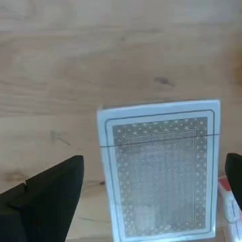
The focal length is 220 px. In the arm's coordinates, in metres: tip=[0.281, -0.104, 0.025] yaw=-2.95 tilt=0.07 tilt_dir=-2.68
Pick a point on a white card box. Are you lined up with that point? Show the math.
White card box: pixel (160, 167)
Going straight down, the gripper lands at: (149, 148)
Gap right in the image ≈ 0.007 m
Gap up in the image ≈ -0.013 m
Image right, in the arm's axes = (cos(yaw), sin(yaw)) = (cos(-2.95), sin(-2.95)) = (-0.982, -0.190)
Image up, in the arm's axes = (-sin(yaw), cos(yaw)) = (0.190, -0.982)
Move = gap right * image right + gap up * image up = 0.007 * (-0.982, -0.190) + (-0.013) * (0.190, -0.982) = (-0.009, 0.011) m
New position = tip + move = (0.281, -0.104) + (-0.009, 0.011) = (0.272, -0.093) m
Length of the move = sqrt((-0.009)^2 + 0.011^2) = 0.014 m
Lined up (within 0.02 m)? 0.014 < 0.02, so yes
